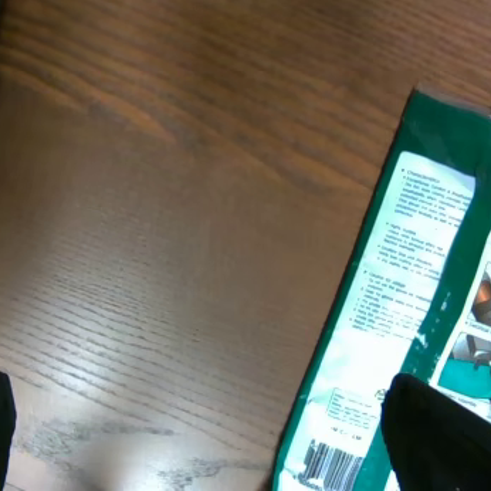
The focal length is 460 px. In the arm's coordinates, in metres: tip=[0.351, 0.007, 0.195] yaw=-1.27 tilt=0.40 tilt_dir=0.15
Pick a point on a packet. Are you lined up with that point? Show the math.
Packet: at (477, 207)
Where the gripper would land: (173, 267)
Offset right in the image: about 0.191 m
Offset up in the image: about 0.040 m
Image right, in the arm's axes = (cos(yaw), sin(yaw)) = (cos(-1.27), sin(-1.27)) = (0.296, -0.955)
Image up, in the arm's axes = (-sin(yaw), cos(yaw)) = (0.955, 0.296)
Move = offset right * image right + offset up * image up = 0.191 * (0.296, -0.955) + 0.040 * (0.955, 0.296) = (0.095, -0.171) m
New position = tip + move = (0.351, 0.007) + (0.095, -0.171) = (0.446, -0.164) m
Distance to move = sqrt(0.095^2 + (-0.171)^2) = 0.196 m
Lined up (within 0.02 m)? 0.196 >= 0.02, so no
